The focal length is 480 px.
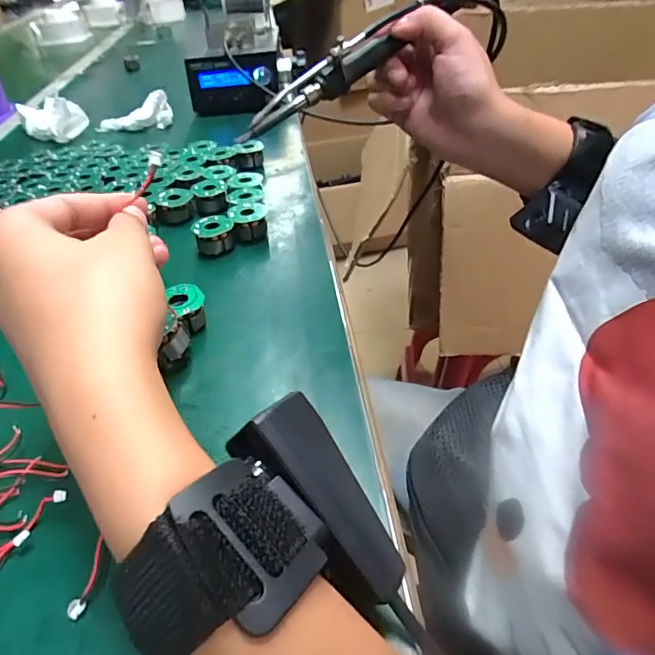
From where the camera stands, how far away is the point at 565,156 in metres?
0.337

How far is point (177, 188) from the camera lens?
0.411m

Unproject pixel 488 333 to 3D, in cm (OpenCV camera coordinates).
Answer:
(18.7, 0.5, 60.5)

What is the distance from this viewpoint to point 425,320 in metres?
0.735

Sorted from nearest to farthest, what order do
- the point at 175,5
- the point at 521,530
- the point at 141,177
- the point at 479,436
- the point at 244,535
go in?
the point at 244,535 → the point at 521,530 → the point at 479,436 → the point at 141,177 → the point at 175,5

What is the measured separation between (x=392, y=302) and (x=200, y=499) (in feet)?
4.659

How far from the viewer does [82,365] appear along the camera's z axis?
12.3 cm

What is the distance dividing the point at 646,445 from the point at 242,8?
2.532 ft

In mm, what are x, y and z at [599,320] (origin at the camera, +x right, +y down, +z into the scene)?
(106, -4, 207)

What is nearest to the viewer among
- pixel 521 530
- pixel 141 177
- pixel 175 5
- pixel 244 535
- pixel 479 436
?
pixel 244 535

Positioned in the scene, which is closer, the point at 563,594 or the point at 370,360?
the point at 563,594

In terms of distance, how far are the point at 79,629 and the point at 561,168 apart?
370 mm

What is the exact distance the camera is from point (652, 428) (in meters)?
0.172

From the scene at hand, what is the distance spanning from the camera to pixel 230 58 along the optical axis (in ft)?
1.939

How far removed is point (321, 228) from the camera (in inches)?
15.27

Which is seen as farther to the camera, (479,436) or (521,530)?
(479,436)

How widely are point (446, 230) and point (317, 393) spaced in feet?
1.138

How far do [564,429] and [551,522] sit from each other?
0.036 meters

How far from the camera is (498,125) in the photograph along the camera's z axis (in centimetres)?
32.4

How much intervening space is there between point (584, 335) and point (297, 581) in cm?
15.9

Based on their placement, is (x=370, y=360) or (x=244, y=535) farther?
(x=370, y=360)

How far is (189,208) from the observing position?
0.401m

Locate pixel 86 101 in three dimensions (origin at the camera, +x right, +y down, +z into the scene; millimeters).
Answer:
(-469, -439, 860)
